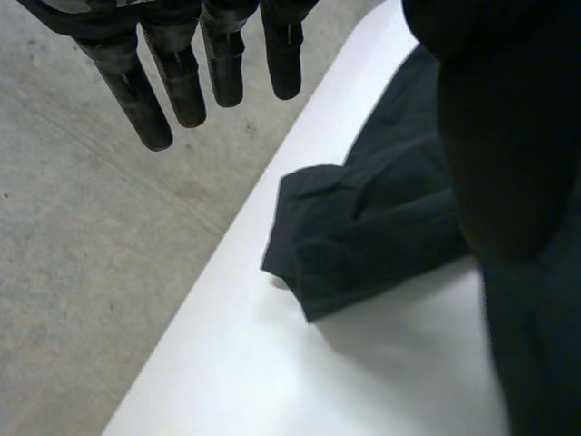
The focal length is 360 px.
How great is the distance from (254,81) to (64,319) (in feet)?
1.834

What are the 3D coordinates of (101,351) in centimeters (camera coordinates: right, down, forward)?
(-31.4, 21.5, 58.3)

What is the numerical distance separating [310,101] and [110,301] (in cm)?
57.1

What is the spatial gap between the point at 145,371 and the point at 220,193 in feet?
1.116

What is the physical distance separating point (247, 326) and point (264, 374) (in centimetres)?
8.3

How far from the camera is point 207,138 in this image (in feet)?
2.249

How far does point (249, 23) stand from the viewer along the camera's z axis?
2.419 ft

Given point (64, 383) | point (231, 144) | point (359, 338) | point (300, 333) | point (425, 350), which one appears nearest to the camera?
point (425, 350)

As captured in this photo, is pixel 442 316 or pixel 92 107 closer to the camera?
pixel 442 316

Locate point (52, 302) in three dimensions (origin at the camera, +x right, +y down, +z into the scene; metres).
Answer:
(-0.371, 0.126, 0.548)

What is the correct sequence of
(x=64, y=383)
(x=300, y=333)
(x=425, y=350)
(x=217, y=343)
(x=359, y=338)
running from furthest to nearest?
(x=64, y=383)
(x=217, y=343)
(x=300, y=333)
(x=359, y=338)
(x=425, y=350)

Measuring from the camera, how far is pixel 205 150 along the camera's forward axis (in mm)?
684

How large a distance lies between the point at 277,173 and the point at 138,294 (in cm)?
32.8

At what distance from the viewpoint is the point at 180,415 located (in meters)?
0.425

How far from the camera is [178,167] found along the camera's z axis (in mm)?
656

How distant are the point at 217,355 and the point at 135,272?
259 millimetres

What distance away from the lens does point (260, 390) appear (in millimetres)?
343

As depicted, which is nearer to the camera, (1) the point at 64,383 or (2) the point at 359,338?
(2) the point at 359,338

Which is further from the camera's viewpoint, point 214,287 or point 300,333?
point 214,287

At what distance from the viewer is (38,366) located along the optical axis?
21.17 inches

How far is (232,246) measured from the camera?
2.037ft

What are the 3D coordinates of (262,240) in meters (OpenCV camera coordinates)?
(-0.043, 0.029, 0.536)

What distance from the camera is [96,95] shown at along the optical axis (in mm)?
587
